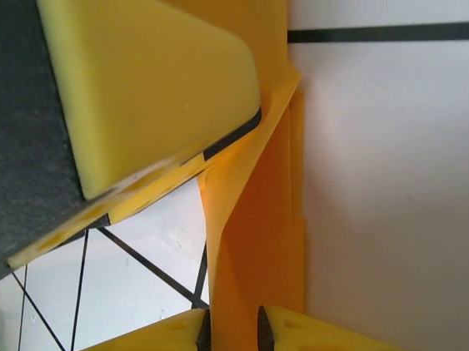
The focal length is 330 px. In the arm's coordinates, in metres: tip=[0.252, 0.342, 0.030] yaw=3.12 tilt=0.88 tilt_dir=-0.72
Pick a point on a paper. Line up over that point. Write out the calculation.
Paper: pixel (261, 249)
Where the gripper would land: (245, 320)
Offset right in the image ≈ 0.003 m
Offset up in the image ≈ 0.020 m
Image right, in the arm's axes = (cos(yaw), sin(yaw)) = (cos(3.12), sin(3.12)) = (-1.000, 0.022)
Image up, in the arm's axes = (-sin(yaw), cos(yaw)) = (-0.022, -1.000)
Move = offset right × image right + offset up × image up = 0.003 × (-1.000, 0.022) + 0.020 × (-0.022, -1.000) = (-0.003, -0.020) m
New position = tip + move = (0.252, 0.342) + (-0.003, -0.020) = (0.249, 0.322) m
Length of the move = √((-0.003)² + (-0.020)²) = 0.02022 m
Lined up before moving (within 0.02 m)? 0.02022 ≥ 0.02, so no
